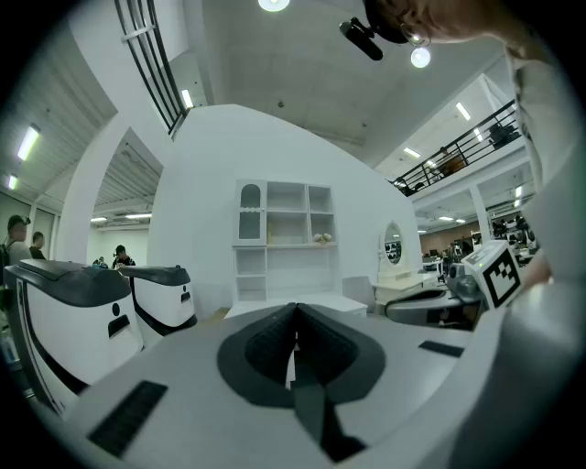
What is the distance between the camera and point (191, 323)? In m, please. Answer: 0.86 m
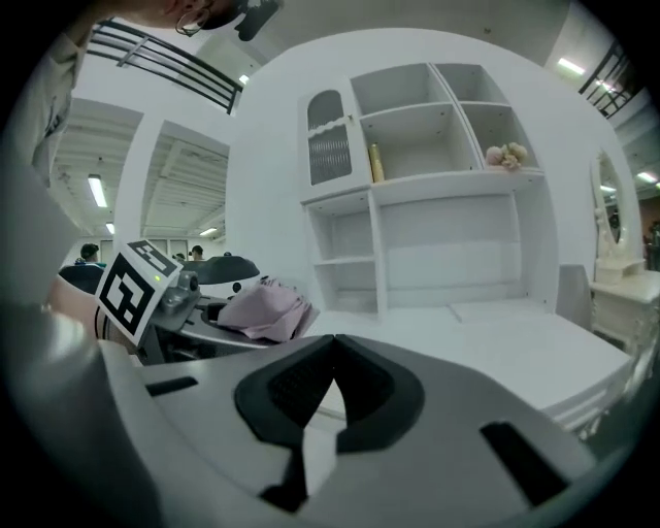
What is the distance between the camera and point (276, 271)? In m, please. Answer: 1.06 m
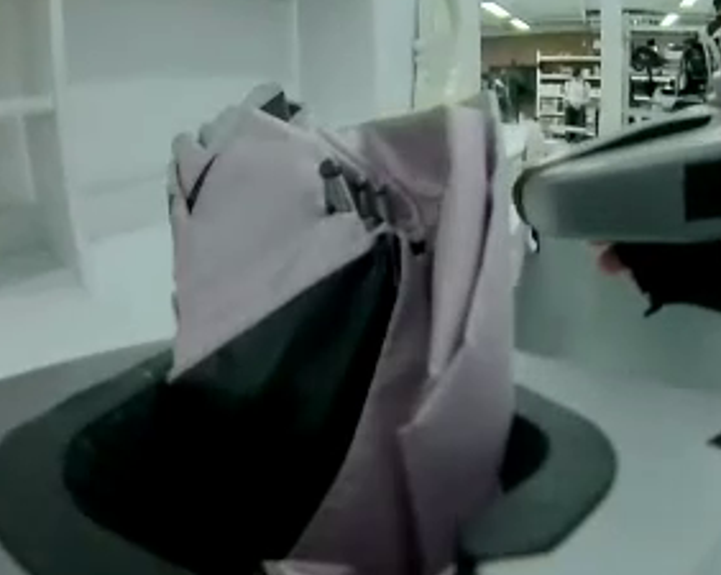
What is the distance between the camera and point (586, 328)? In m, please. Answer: 1.84 m
